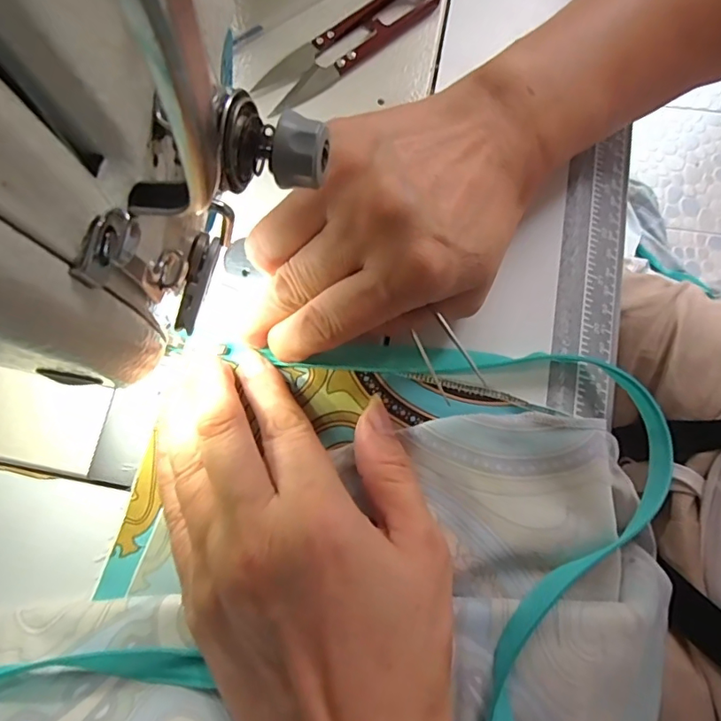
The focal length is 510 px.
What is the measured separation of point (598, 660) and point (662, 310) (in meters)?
0.298

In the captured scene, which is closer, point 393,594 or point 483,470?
point 393,594

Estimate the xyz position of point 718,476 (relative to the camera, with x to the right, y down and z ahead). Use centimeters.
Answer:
(26.8, 8.7, 37.6)

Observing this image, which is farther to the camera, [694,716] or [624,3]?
[694,716]

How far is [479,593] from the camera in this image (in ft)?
0.696

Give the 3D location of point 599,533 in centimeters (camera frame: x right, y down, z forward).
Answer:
(9.8, 7.1, 20.9)

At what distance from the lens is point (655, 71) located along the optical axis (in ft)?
0.737

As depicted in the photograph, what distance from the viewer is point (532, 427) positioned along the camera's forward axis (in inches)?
8.23

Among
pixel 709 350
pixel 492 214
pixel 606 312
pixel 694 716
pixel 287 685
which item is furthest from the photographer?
pixel 709 350

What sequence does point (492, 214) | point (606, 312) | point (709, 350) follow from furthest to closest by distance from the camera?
point (709, 350) > point (606, 312) > point (492, 214)

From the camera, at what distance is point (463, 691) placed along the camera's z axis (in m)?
0.197

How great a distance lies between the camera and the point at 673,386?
40.8 centimetres

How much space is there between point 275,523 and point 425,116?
16.6cm

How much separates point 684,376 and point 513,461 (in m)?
0.279

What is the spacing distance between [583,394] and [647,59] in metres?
0.154

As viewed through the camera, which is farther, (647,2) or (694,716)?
(694,716)

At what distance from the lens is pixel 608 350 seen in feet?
0.803

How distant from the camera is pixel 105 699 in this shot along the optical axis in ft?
0.634

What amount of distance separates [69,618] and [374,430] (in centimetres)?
13.8

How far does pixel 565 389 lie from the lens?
0.752 feet

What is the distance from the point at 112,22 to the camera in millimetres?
81

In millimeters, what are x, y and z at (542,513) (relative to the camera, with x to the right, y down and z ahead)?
(75, 62, 208)

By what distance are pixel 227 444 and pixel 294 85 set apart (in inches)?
7.59
